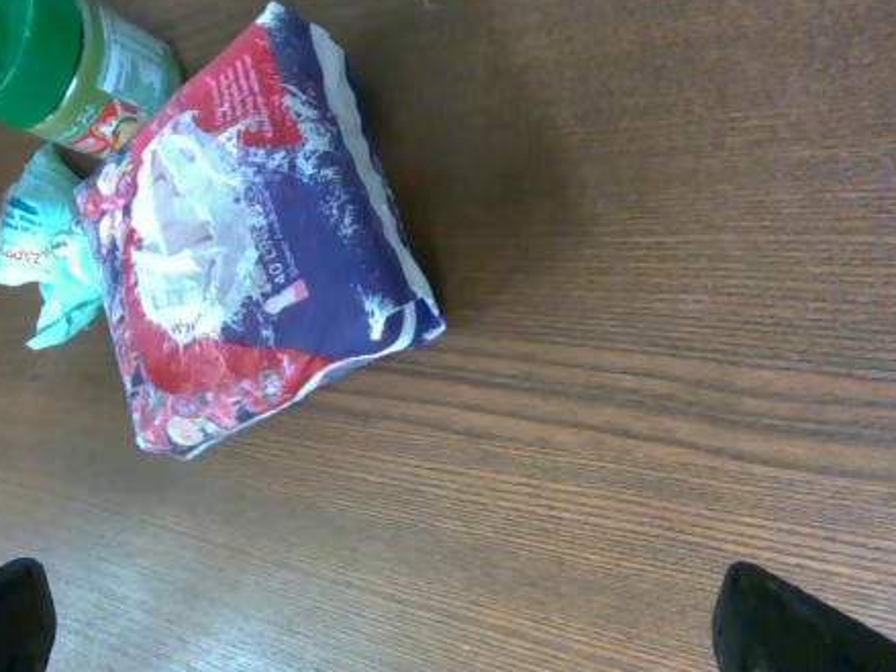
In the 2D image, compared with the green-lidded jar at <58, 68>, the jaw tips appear lower.
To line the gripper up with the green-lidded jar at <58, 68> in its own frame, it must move 66 mm up.
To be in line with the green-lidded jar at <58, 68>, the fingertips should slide 134 mm left.
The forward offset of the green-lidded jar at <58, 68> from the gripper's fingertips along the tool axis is 226 mm.
